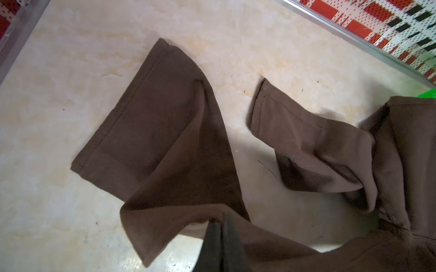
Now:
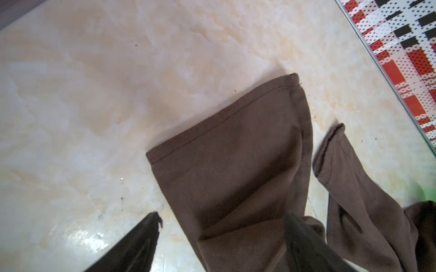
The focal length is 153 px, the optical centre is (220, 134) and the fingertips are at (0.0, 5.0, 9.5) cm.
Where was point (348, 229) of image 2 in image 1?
[294, 165]
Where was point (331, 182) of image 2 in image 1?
[260, 133]
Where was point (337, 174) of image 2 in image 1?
[266, 125]
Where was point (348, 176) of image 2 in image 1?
[278, 122]
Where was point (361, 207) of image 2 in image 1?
[291, 144]
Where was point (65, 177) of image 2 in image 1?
[49, 224]
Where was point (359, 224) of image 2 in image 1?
[291, 158]
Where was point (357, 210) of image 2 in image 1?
[286, 148]
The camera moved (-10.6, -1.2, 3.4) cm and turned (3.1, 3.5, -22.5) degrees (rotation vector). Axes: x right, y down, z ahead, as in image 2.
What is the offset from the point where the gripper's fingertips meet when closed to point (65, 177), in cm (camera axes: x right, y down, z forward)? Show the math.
In image 1: (49, 224)
Lens distortion: small
With the camera's turn undone = (49, 224) rotated by (-3.1, -3.5, 22.5) degrees = (-4, 160)
Shift in x = -4 - 65 = -69 px
Pixels from centre = -4 - 220 = -224 px
Depth = (focal length * move right - pixels from centre * move ahead) / shift = (153 * (-10.6) - (-224) * 3.4) / (-69) = (-1621.8 - (-761.6)) / (-69) = -860.2 / (-69) = 12.5 cm
Right of the camera ≈ -12.7 cm
Down from the camera ≈ 3.2 cm
Offset = (right, down, depth) - fingertips = (-12.7, 3.2, 12.5) - (0.0, 5.0, 9.5) = (-12.7, -1.8, 3.0) cm
Between the fingers? no
